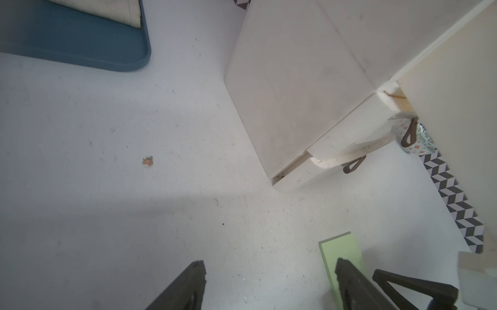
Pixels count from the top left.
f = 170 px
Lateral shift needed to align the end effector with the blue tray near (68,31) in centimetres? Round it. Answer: Around 20cm left.
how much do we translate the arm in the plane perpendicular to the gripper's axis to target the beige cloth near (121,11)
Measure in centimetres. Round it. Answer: I'd say 17cm left and 15cm up.
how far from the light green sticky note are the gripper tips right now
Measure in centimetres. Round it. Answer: Close to 20cm.
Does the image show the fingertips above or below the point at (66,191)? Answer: The fingertips appear below the point at (66,191) in the image.
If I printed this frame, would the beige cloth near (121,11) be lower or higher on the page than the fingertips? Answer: In the frame, the beige cloth near (121,11) appears higher than the fingertips.
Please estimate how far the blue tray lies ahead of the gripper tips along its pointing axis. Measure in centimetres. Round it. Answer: Estimated 16cm.
